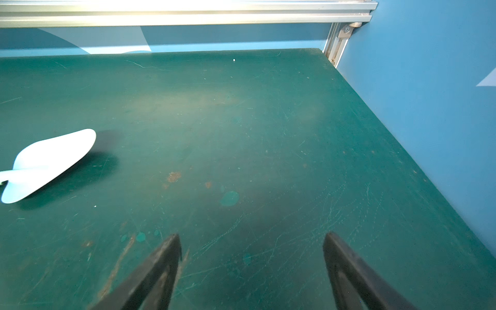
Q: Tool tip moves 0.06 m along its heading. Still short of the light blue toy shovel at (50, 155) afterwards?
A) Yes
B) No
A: A) Yes
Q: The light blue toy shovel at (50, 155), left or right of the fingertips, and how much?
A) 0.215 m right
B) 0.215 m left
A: B) 0.215 m left
